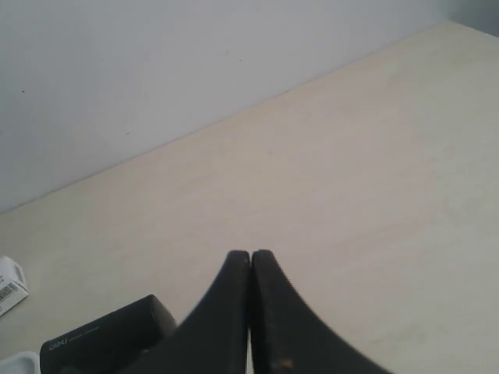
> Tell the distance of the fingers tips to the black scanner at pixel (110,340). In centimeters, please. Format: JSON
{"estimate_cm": 23}
